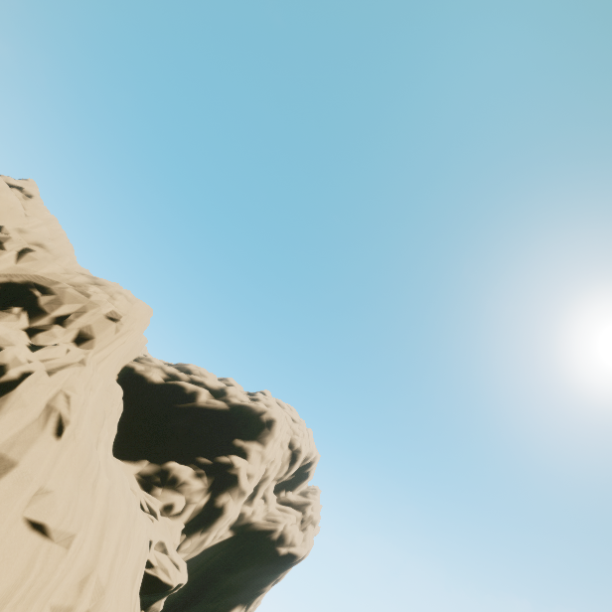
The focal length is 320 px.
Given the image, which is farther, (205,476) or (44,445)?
(205,476)

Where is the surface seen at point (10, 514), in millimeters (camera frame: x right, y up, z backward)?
(-8037, -5654, -8661)

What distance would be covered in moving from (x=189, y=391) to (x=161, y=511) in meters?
9.80

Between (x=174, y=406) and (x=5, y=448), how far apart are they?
19.1m

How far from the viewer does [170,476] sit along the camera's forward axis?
2323cm

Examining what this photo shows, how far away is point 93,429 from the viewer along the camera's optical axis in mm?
14617

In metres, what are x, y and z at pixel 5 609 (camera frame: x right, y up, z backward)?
(-7.73, -7.80, -8.20)

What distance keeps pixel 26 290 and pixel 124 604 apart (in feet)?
51.4

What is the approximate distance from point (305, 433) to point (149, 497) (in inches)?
833

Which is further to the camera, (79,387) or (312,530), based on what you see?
(312,530)

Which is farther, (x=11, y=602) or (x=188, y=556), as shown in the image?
(x=188, y=556)

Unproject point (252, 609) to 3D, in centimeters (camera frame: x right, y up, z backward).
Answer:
(-639, -3591, -3755)

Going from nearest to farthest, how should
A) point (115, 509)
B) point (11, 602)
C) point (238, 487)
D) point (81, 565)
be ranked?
point (11, 602), point (81, 565), point (115, 509), point (238, 487)

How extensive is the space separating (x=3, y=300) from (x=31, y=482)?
11.4m

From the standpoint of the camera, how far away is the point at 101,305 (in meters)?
19.7

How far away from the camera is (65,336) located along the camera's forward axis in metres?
16.8

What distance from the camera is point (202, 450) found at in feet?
88.0

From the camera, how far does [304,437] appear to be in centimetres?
3879

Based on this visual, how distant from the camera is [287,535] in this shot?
33043mm

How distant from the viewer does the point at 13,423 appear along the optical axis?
33.2 ft

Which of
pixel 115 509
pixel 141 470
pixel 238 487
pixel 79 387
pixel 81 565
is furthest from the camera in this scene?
pixel 238 487

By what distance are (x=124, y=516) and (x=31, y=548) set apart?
446 centimetres

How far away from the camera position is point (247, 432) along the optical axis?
99.6 feet
